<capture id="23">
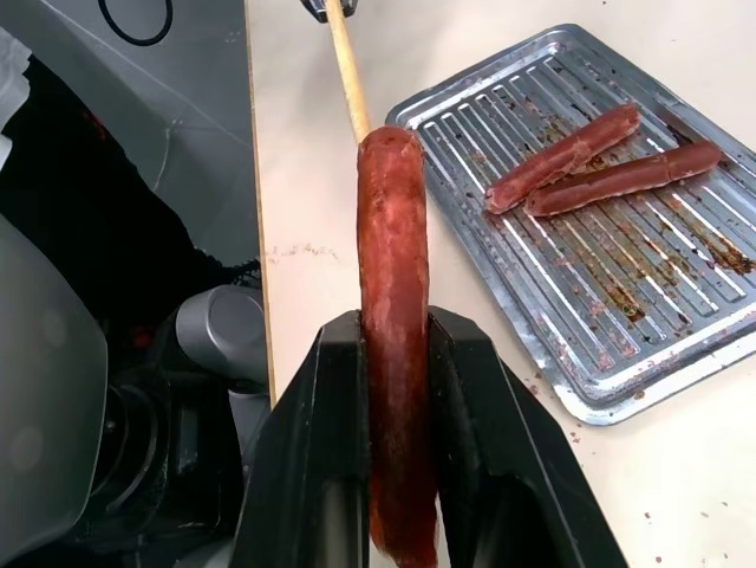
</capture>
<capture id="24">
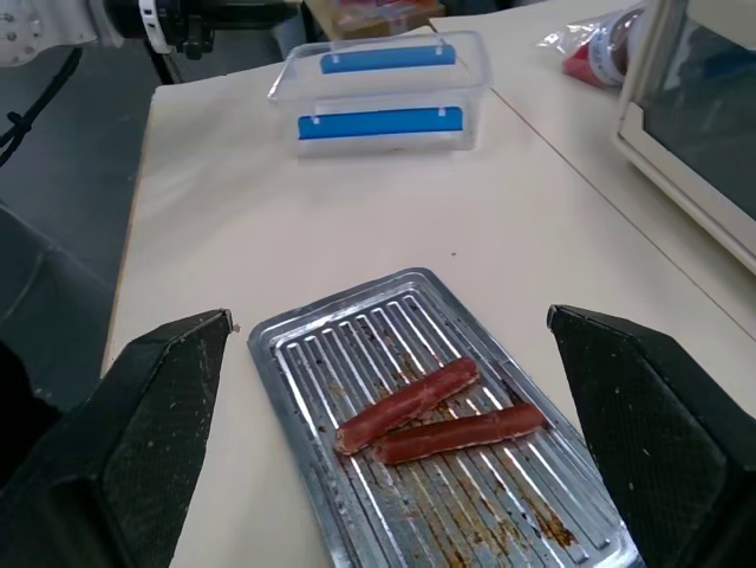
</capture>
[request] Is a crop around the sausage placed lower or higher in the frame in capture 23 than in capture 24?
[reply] Higher.
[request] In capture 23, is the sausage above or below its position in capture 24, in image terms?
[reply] Above.
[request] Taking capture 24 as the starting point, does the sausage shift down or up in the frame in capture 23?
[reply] Up.
